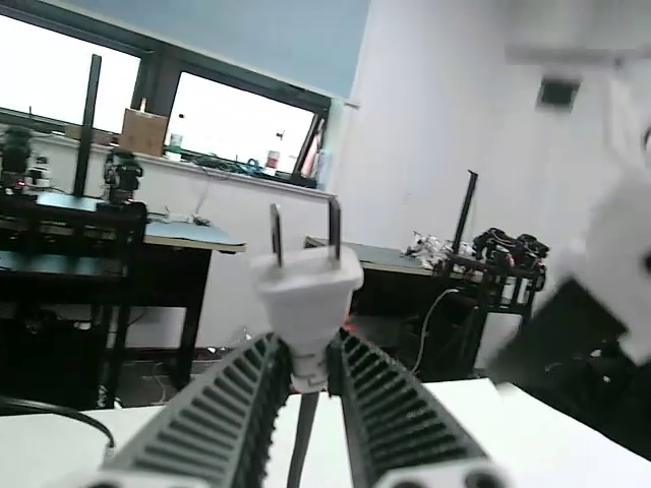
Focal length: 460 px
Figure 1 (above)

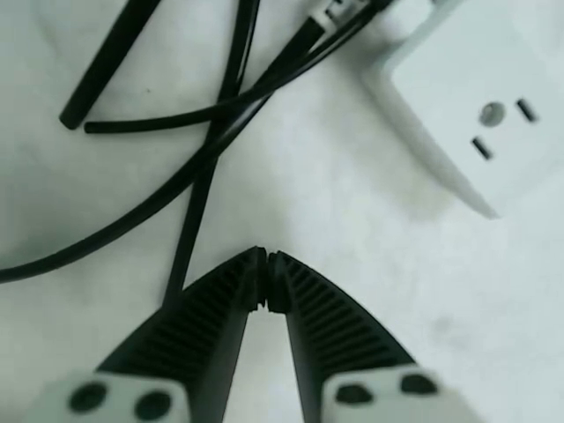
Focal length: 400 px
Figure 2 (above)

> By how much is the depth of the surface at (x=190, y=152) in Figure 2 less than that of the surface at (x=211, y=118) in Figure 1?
201 centimetres.
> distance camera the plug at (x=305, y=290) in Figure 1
About 11 centimetres.
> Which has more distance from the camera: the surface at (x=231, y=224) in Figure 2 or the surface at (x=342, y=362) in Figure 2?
The surface at (x=231, y=224) in Figure 2.
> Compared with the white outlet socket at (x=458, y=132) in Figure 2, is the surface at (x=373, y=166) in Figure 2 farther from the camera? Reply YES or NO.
YES.
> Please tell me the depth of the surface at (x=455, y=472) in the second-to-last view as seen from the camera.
About 8 centimetres.
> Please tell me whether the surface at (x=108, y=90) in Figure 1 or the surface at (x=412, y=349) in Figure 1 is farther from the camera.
The surface at (x=412, y=349) in Figure 1.
